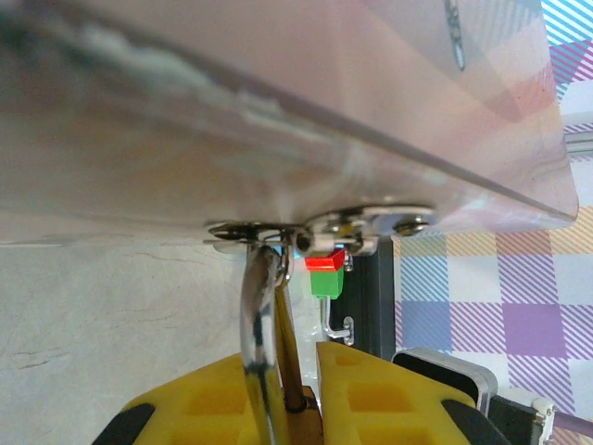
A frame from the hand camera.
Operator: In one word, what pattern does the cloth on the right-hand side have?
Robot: Checked
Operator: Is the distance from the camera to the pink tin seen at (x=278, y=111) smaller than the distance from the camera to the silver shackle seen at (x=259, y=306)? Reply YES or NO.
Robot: YES
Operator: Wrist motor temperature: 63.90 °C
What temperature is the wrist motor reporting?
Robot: The wrist motor is reporting 63.90 °C.
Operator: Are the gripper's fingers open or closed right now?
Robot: Nearly closed, with a narrow gap
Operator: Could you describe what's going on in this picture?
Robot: A large, shiny pinkish object with a metal latch fills the upper part of the view, with a curved silver piece of metal at the latch. Yellow and black gripper fingers reach in from the bottom edge. Behind them are small red and green blocks, a black object, a pale surface and a checked cloth.
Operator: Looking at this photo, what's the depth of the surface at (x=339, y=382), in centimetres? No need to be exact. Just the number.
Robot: 7
